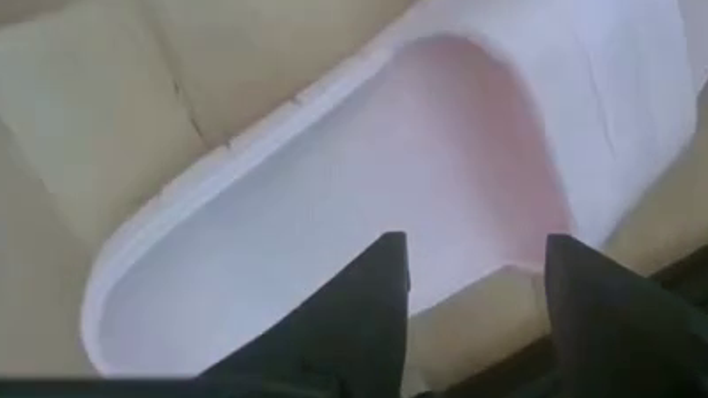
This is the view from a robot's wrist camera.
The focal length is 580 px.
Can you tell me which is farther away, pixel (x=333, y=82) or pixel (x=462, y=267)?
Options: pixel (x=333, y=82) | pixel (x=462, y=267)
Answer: pixel (x=462, y=267)
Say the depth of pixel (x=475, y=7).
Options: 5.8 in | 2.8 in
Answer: 5.8 in
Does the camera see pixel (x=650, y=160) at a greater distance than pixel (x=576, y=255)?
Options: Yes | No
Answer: Yes
